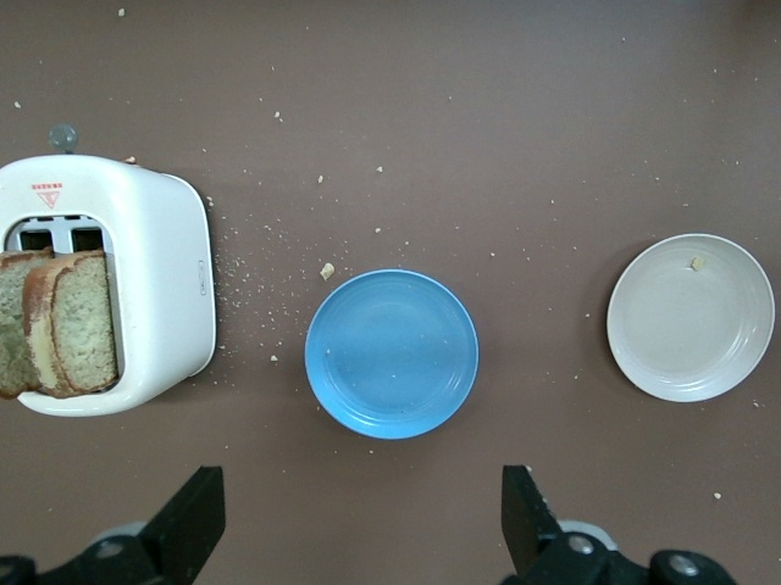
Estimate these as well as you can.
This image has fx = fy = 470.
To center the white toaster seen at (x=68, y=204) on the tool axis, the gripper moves 10 inches left and 5 inches up.
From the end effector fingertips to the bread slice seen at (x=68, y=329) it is 11 inches.
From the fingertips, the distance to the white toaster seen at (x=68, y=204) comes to 14 inches.
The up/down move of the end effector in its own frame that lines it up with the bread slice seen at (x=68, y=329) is 1 inch up.
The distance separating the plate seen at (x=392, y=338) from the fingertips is 15 inches.
